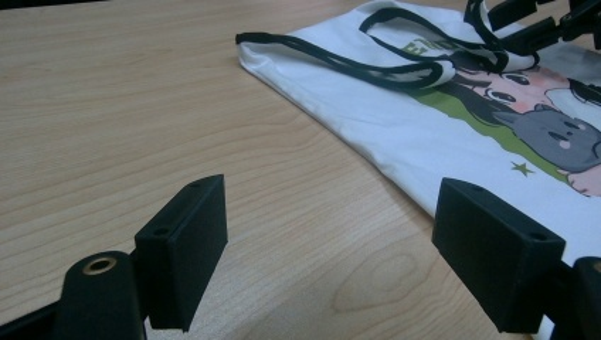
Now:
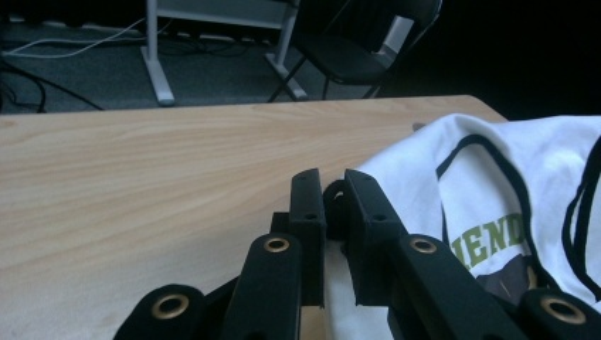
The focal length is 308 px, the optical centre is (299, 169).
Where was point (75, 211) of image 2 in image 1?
[137, 23]
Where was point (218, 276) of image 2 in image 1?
[219, 35]
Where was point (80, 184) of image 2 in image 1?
[137, 16]
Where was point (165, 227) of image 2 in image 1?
[187, 24]
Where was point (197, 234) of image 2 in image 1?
[206, 25]
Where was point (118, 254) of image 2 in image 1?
[162, 31]
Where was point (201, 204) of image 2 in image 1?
[208, 18]
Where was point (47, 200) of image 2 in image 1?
[122, 21]
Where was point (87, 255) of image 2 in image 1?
[146, 32]
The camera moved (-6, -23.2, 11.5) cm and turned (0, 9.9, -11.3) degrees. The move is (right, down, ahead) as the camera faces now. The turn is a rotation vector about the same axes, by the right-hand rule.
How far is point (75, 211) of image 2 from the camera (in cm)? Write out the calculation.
Match in image 1: (137, 23)
Lens distortion: small
Without the rotation = (137, 23) rotated by (0, -9.9, 11.3) degrees = (99, -30)
Parallax in y = -30 - 211 = -241 px
Pixels from centre = -30 - 169 = -199 px
Depth = (focal length * move down - pixels from centre * move ahead) / parallax = (308 * (-23.2) - (-199) * 11.5) / (-241) = (-7145.6 - (-2288.5)) / (-241) = -4857.1 / (-241) = 20.2 cm
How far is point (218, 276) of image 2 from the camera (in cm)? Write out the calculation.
Match in image 1: (219, 35)
Lens distortion: small
Without the rotation = (219, 35) rotated by (0, -9.9, 11.3) degrees = (190, 8)
Parallax in y = 8 - 276 = -268 px
Pixels from centre = 8 - 169 = -161 px
Depth = (focal length * move down - pixels from centre * move ahead) / parallax = (308 * (-23.2) - (-161) * 11.5) / (-268) = (-7145.6 - (-1851.5)) / (-268) = -5294.1 / (-268) = 19.8 cm
